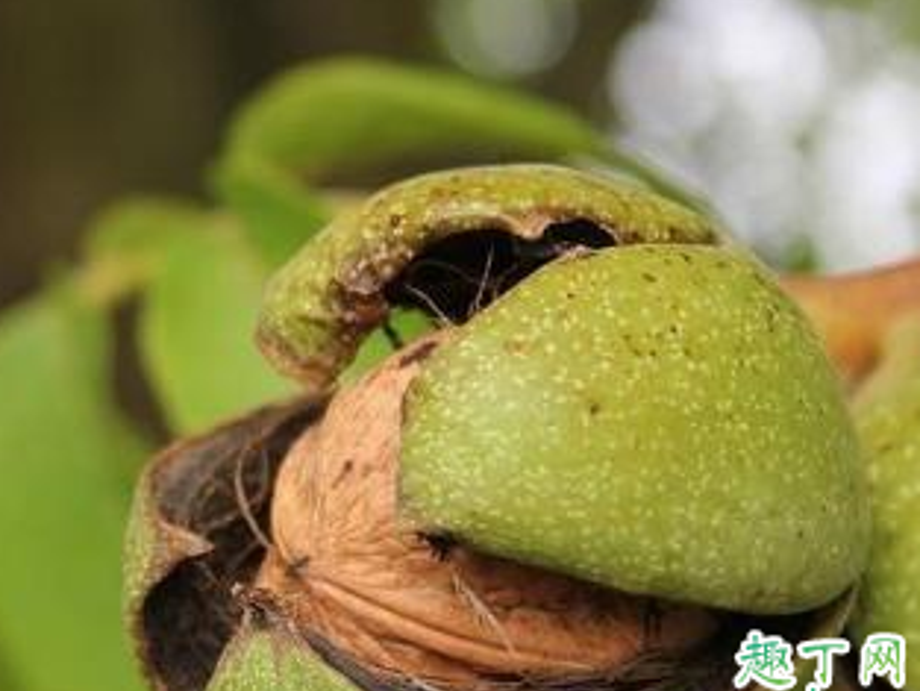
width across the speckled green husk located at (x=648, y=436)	4 centimetres
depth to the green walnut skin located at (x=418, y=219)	27 centimetres
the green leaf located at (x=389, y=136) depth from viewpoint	39 centimetres
